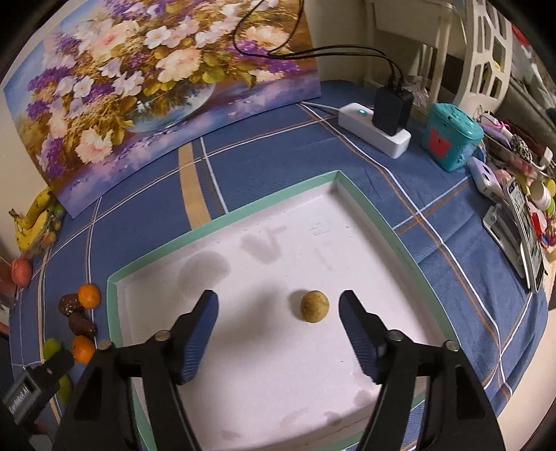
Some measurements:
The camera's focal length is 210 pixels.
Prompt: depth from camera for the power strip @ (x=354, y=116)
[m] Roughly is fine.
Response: Approx. 0.26 metres

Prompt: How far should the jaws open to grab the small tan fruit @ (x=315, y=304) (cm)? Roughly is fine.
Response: Approx. 2 centimetres

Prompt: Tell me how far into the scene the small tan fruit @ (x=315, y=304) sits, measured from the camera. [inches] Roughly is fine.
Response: Approx. 6 inches

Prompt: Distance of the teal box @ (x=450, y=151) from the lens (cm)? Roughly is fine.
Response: Approx. 21 centimetres

